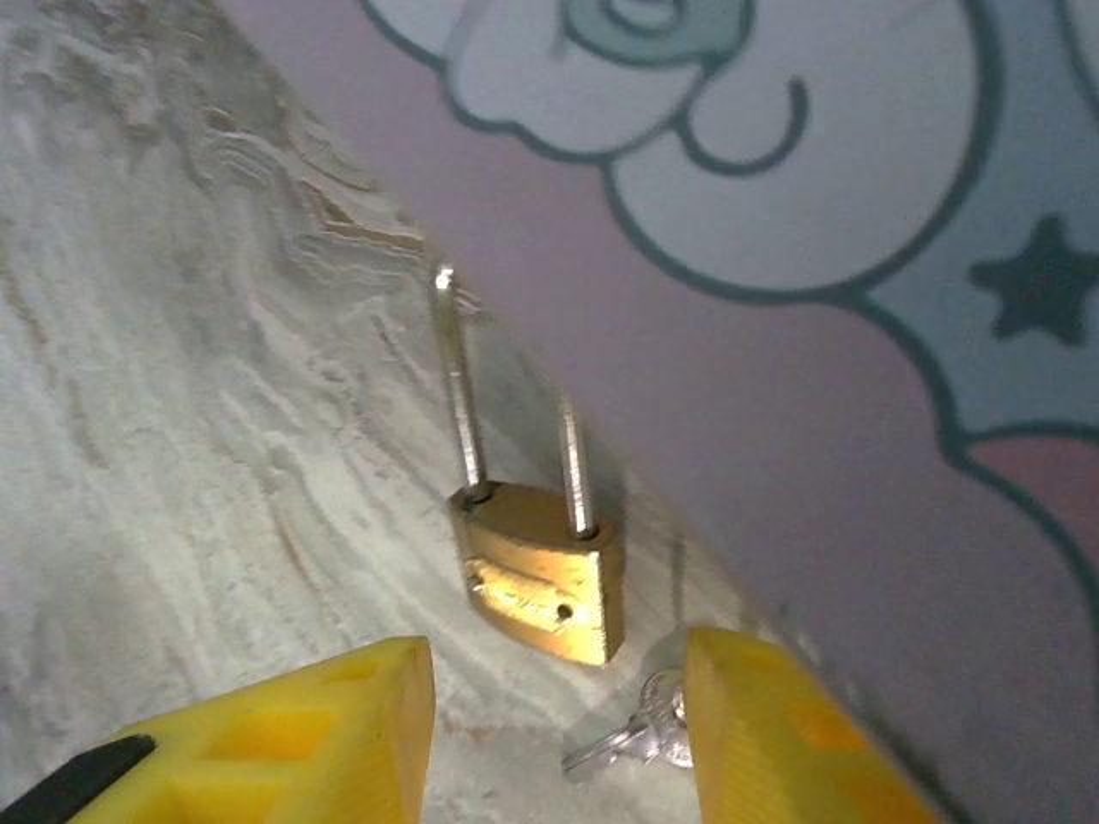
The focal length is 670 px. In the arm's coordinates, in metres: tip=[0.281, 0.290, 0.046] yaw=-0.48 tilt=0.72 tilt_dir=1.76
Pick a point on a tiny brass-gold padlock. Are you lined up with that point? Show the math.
Tiny brass-gold padlock: pixel (543, 586)
Going straight down, the gripper lands at: (606, 641)
Error right in the image ~ -0.008 m
Error up in the image ~ 0.008 m
Image right, in the arm's axes = (cos(yaw), sin(yaw)) = (cos(-0.48), sin(-0.48)) = (0.887, -0.462)
Image up, in the arm's axes = (-sin(yaw), cos(yaw)) = (0.462, 0.887)
Move = error right * image right + error up * image up = -0.008 * (0.887, -0.462) + 0.008 * (0.462, 0.887) = (-0.003, 0.011) m
Goal = tip + move = (0.281, 0.290) + (-0.003, 0.011) = (0.278, 0.301) m
Distance to move = sqrt((-0.003)**2 + 0.011**2) = 0.011 m
Lined up (within 0.02 m)? 0.011 < 0.02, so yes
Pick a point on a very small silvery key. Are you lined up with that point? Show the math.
Very small silvery key: pixel (632, 732)
Going straight down, the gripper lands at: (606, 641)
Error right in the image ~ -0.002 m
Error up in the image ~ -0.019 m
Image right, in the arm's axes = (cos(yaw), sin(yaw)) = (cos(-0.48), sin(-0.48)) = (0.887, -0.462)
Image up, in the arm's axes = (-sin(yaw), cos(yaw)) = (0.462, 0.887)
Move = error right * image right + error up * image up = -0.002 * (0.887, -0.462) + (-0.019) * (0.462, 0.887) = (-0.011, -0.016) m
Goal = tip + move = (0.281, 0.290) + (-0.011, -0.016) = (0.270, 0.274) m
Distance to move = sqrt((-0.011)**2 + (-0.016)**2) = 0.019 m
Lined up (within 0.02 m)? 0.019 < 0.02, so yes
